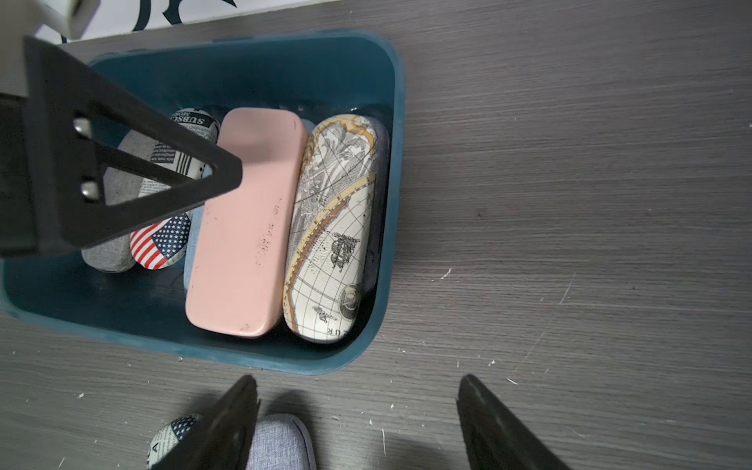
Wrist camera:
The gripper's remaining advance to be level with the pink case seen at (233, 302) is 3 in.
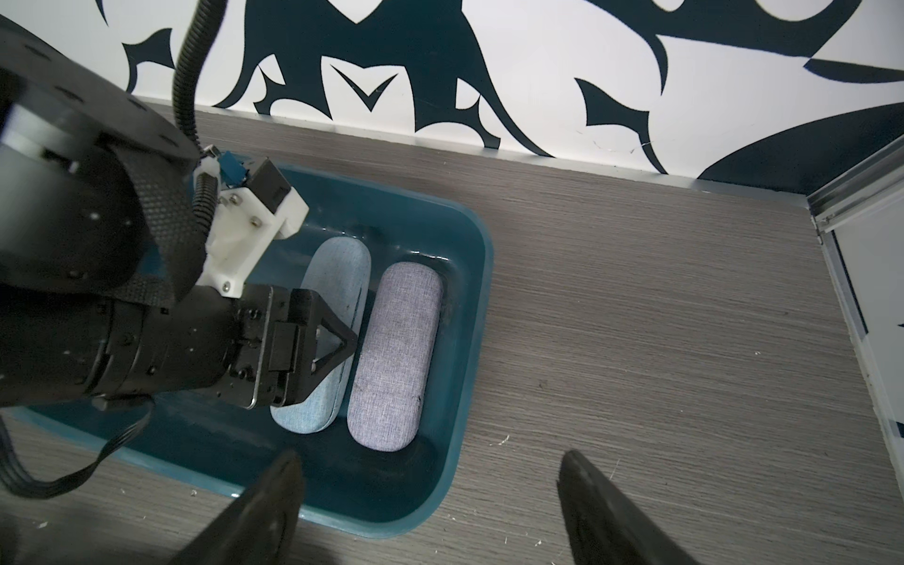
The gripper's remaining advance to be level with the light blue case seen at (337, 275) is 7 in.
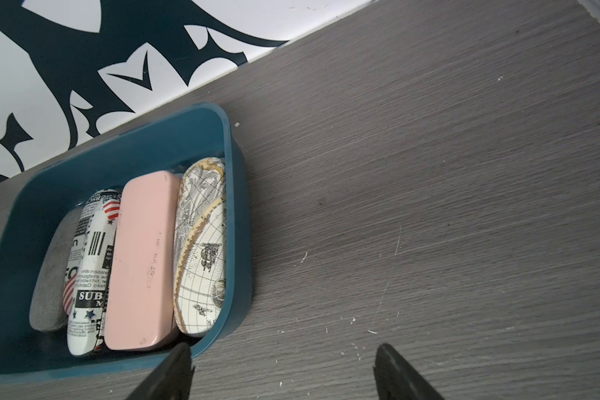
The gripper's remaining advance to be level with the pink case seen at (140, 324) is 4 in.
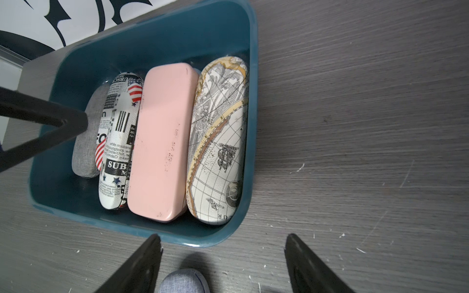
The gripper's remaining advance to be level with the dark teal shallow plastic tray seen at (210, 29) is 8 in.
